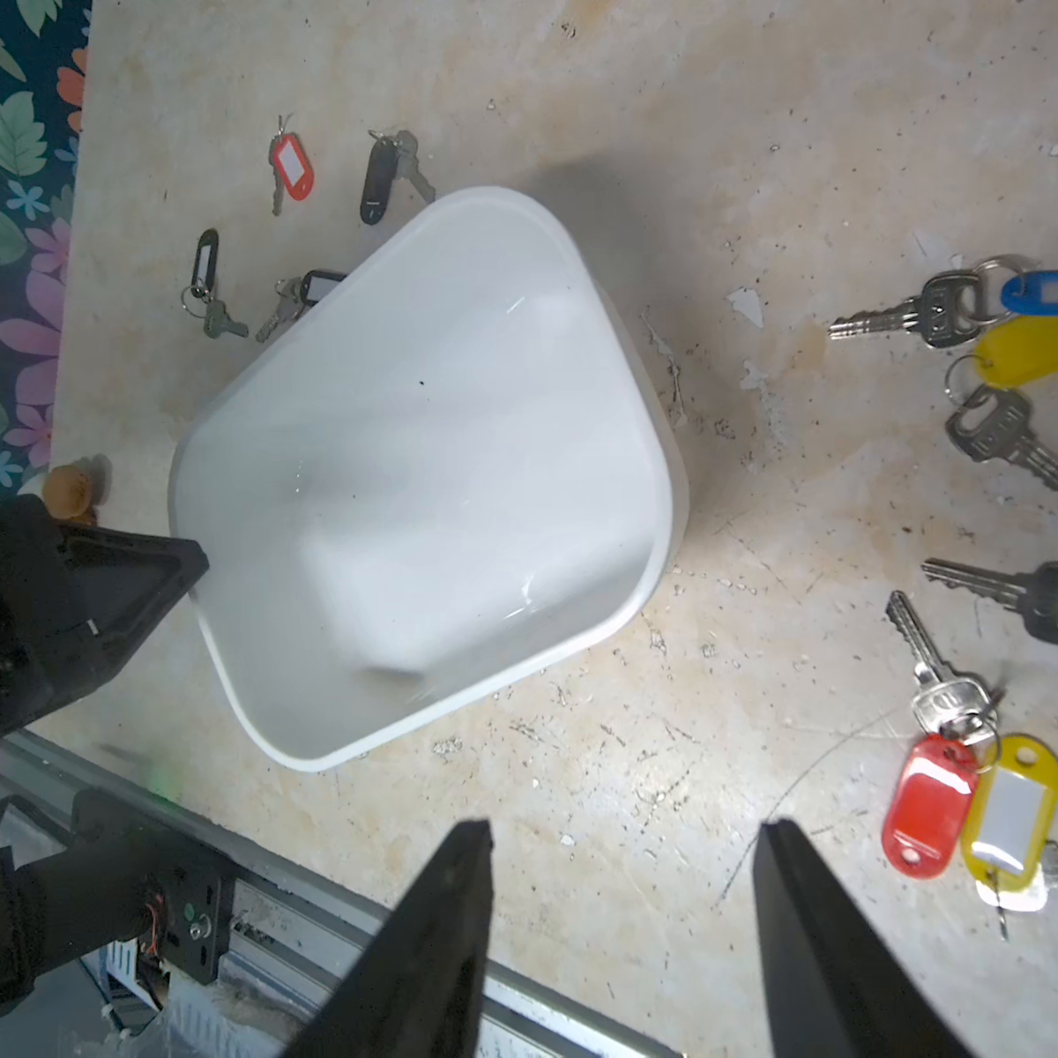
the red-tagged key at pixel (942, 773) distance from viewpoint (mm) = 207
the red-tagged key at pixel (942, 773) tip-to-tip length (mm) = 48
